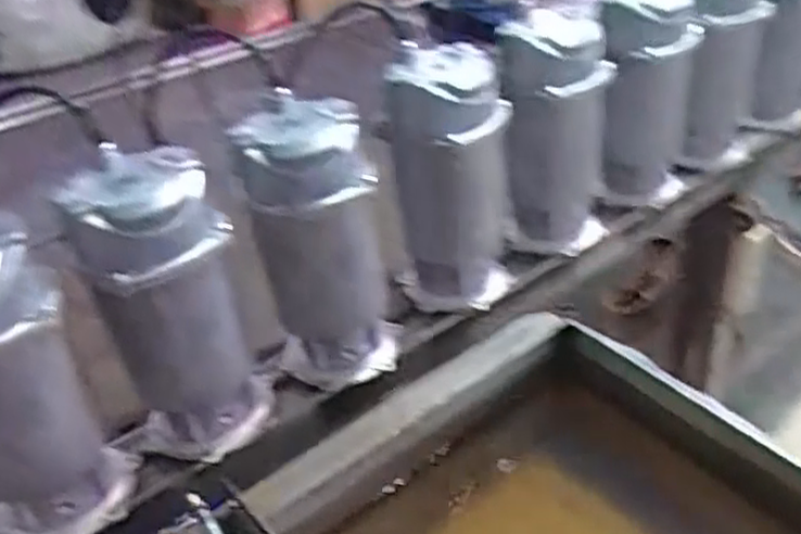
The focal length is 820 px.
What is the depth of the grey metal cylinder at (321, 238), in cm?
87.4
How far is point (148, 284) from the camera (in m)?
0.738
